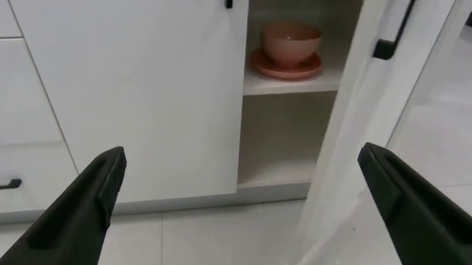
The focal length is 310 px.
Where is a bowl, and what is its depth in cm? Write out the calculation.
Location: (294, 51)
Opposite edges: (262, 44), (318, 44)
Apparent span = 318 − 262 = 56 px
Actual span ≈ 12.6 cm
Distance = focal length × actual span / apparent span = 310 × 12.6 / 56 = 69.8 cm
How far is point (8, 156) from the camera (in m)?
0.683
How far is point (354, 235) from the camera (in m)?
0.872
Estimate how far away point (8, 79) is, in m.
0.572
